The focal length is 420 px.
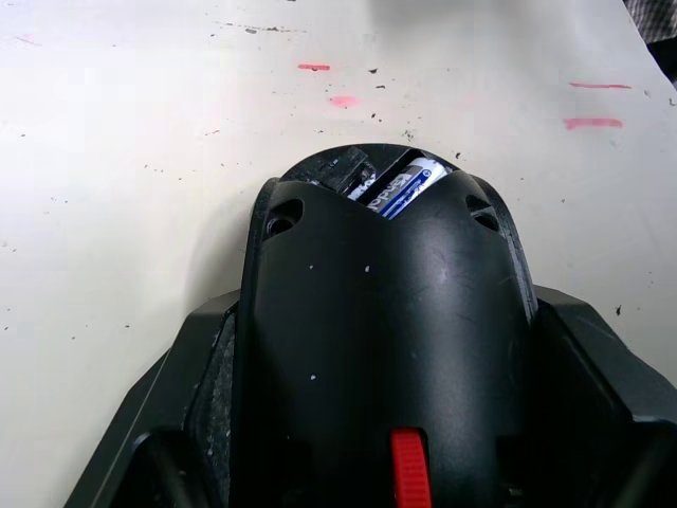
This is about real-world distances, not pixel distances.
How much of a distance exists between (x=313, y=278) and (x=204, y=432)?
0.03m

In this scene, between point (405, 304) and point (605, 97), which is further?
point (605, 97)

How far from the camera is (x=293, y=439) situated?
6.7 cm

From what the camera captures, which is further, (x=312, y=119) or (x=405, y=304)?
(x=312, y=119)

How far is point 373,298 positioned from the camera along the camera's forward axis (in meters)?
0.08

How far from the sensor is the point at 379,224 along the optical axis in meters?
0.09

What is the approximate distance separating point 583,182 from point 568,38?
0.08 meters

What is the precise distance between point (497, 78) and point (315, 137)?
0.07m

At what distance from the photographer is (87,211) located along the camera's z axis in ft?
0.38

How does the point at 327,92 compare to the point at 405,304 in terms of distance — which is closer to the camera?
the point at 405,304

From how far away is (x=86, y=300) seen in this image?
0.10 metres

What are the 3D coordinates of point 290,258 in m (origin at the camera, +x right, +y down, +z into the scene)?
(-0.010, 0.001, 0.082)

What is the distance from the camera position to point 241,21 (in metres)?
0.16

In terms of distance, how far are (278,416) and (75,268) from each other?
0.07 meters

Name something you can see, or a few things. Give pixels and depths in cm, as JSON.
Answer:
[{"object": "battery", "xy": [400, 186], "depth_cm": 9.6}]

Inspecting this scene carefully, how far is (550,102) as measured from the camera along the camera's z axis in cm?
14.9

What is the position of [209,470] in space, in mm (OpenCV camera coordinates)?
(-19, 32, 61)

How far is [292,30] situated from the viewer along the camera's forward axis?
0.16 metres
